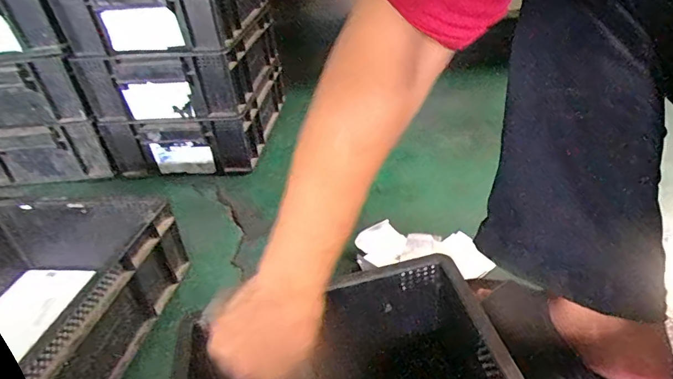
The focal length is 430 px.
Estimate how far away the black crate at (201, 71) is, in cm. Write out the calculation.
Endpoints: (87, 101), (277, 54)
Physical size ≈ 36.8 cm
Apparent size = √((277 − 87)² + (101 − 54)²) = 196 px
Distance from the camera = focal length × physical size / apparent size = 430 × 36.8 / 196 = 80.7 cm
